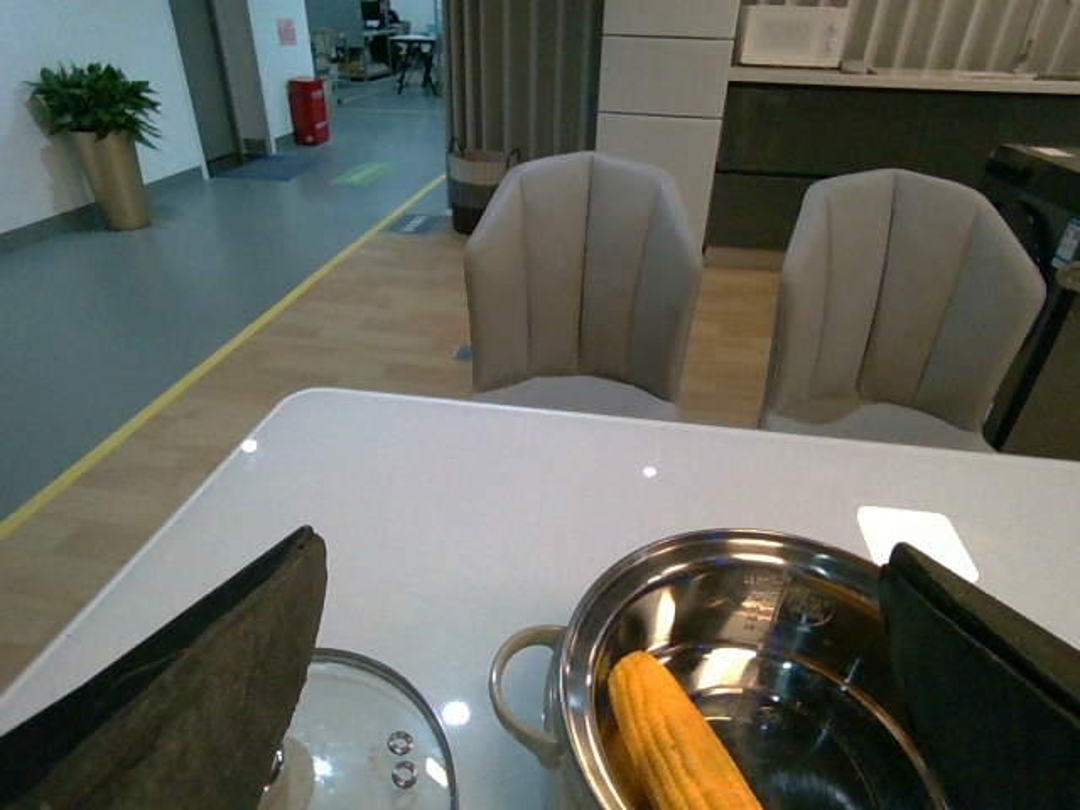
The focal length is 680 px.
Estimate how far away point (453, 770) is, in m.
0.426
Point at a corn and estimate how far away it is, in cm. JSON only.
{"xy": [675, 734], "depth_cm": 33.1}
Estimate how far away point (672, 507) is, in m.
0.678
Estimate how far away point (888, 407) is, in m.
1.411
